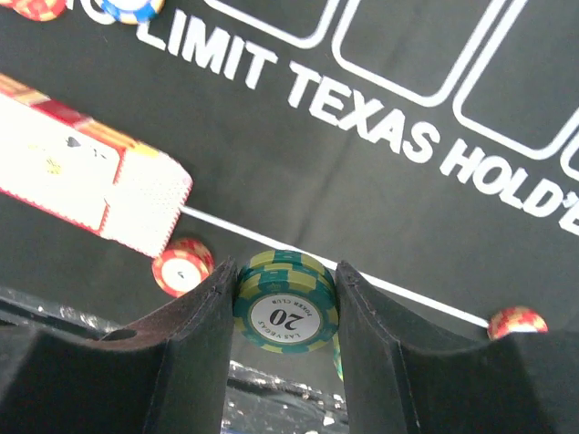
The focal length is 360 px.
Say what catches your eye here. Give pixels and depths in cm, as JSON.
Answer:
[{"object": "green chip", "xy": [287, 303], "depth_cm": 12.7}]

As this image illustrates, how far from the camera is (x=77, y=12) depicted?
197 mm

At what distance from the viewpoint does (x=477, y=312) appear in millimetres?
277

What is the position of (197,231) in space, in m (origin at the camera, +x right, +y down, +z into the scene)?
(-0.066, 0.010, 0.257)

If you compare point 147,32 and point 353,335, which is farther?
point 147,32

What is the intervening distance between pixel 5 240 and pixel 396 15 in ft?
1.02

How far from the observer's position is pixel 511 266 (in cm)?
25.7

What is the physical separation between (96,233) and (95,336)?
139 mm

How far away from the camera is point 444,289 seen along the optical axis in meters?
0.27

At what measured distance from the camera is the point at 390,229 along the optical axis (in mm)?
248

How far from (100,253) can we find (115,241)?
18 millimetres

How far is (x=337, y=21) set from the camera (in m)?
0.19

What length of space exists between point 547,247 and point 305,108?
0.20 m

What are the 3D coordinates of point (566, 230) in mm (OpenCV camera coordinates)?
(190, 9, 241)

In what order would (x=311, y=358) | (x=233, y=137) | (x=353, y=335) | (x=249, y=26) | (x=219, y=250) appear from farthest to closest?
(x=311, y=358)
(x=219, y=250)
(x=233, y=137)
(x=249, y=26)
(x=353, y=335)

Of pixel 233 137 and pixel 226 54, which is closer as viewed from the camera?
pixel 226 54

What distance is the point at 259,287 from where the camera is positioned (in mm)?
125

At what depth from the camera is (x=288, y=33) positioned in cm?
19.6
